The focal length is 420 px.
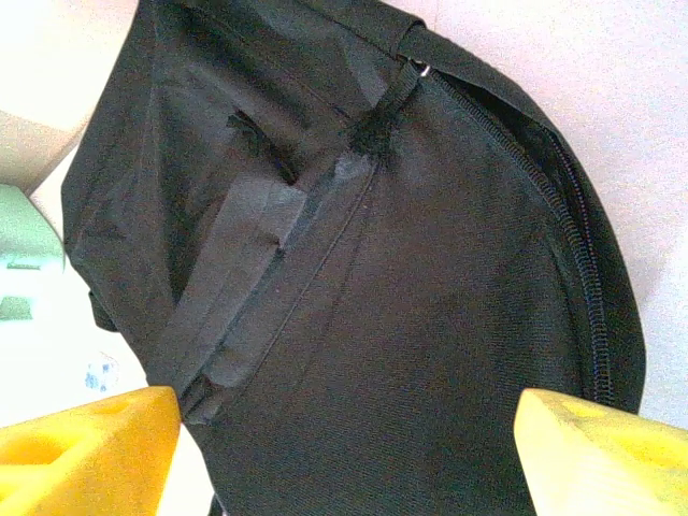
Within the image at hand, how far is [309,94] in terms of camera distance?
0.777 ft

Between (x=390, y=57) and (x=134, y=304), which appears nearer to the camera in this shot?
(x=390, y=57)

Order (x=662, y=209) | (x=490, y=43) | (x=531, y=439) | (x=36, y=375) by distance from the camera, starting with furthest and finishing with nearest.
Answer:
(x=36, y=375) > (x=490, y=43) > (x=662, y=209) > (x=531, y=439)

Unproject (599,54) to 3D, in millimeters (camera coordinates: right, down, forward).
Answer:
(128, -102, 209)

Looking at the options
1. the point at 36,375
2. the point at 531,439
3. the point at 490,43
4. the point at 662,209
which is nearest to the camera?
the point at 531,439

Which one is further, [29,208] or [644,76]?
[29,208]

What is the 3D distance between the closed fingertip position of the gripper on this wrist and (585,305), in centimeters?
11.0

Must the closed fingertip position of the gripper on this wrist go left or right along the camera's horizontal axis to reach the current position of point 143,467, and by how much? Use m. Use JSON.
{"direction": "left", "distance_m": 0.039}

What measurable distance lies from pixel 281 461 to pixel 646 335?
0.661ft

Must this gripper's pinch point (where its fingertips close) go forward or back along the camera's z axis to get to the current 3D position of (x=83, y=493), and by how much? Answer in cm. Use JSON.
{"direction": "back", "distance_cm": 3.1}

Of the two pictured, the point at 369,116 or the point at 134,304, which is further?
the point at 134,304

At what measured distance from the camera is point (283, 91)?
24.5 centimetres

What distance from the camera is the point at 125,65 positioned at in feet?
1.063

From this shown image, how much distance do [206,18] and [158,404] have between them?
0.857 feet

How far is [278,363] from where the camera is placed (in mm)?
261

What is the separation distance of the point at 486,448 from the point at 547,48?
20.3 cm

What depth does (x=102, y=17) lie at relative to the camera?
41.0cm

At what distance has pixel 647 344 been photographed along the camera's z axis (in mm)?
192

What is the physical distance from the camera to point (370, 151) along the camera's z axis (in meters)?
0.222

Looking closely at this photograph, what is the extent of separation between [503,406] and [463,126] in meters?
0.125

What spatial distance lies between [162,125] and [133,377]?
0.876 ft

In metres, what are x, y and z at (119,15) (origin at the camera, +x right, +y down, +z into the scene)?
(-0.219, -0.239, 0.412)

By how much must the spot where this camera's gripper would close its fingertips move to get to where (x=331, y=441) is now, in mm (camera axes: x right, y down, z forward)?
(-7, 65, 132)

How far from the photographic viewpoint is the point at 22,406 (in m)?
0.568

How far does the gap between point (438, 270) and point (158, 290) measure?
20.5cm

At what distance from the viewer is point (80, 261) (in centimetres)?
34.3

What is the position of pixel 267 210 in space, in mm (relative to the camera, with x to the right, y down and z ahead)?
(-43, -28, 245)
